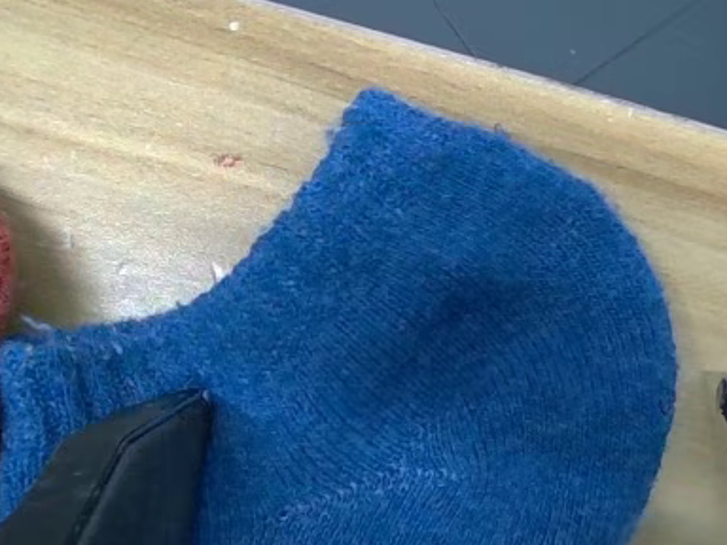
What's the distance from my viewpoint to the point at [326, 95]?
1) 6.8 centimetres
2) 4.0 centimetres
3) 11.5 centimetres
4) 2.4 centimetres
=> 3
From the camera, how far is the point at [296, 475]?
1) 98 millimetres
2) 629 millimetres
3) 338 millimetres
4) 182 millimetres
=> 1
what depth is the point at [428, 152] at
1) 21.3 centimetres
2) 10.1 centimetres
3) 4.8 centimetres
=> 2
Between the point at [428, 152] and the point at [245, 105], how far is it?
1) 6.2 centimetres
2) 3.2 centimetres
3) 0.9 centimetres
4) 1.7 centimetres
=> 2
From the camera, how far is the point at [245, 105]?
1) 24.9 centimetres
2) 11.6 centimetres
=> 2
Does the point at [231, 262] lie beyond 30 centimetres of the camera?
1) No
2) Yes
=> 1
